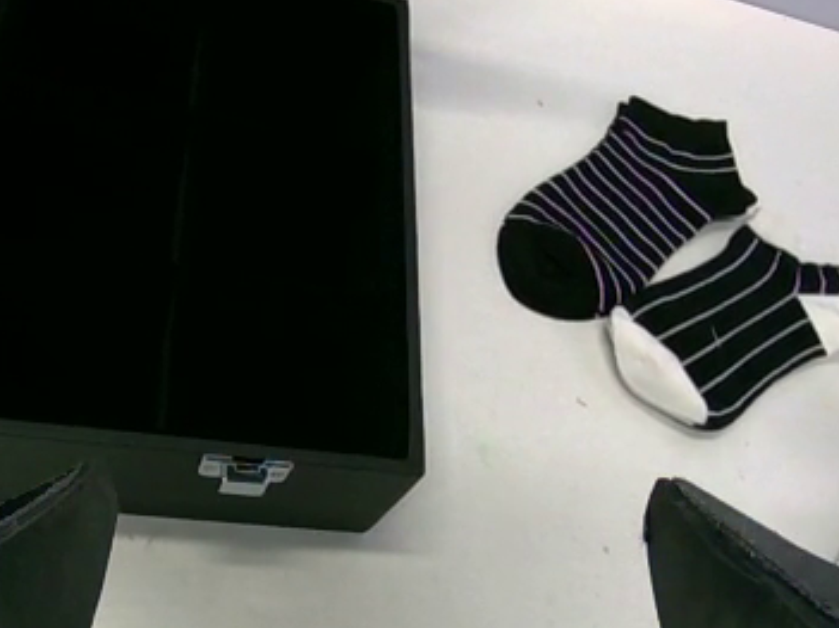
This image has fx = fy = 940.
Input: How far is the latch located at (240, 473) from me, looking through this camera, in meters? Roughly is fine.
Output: About 0.33 m from the camera.
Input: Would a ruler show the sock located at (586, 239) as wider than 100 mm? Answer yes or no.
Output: No.
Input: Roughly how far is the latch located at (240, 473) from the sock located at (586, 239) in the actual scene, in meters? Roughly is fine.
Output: Somewhere around 0.26 m.
